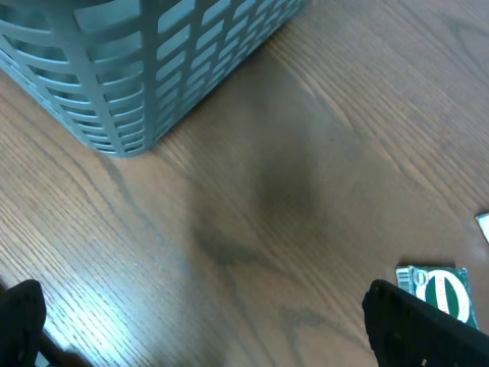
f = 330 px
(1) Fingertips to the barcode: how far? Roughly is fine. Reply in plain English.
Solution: Right now, the barcode is 13 inches from the gripper tips.
